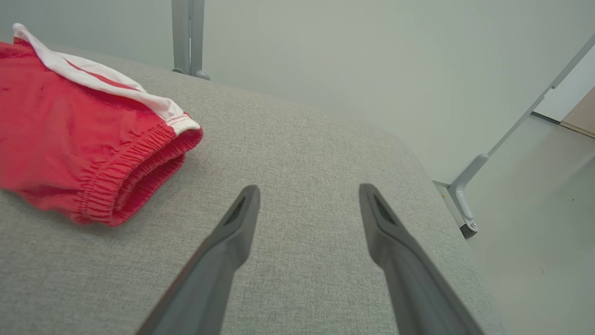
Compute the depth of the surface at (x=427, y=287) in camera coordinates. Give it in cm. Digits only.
6.4

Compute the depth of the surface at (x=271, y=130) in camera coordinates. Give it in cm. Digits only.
33.0

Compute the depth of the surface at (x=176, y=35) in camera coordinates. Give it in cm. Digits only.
56.5

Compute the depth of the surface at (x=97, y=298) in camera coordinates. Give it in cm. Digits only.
15.0

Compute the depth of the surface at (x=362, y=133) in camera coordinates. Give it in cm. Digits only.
40.6

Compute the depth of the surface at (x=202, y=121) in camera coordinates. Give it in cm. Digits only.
29.8

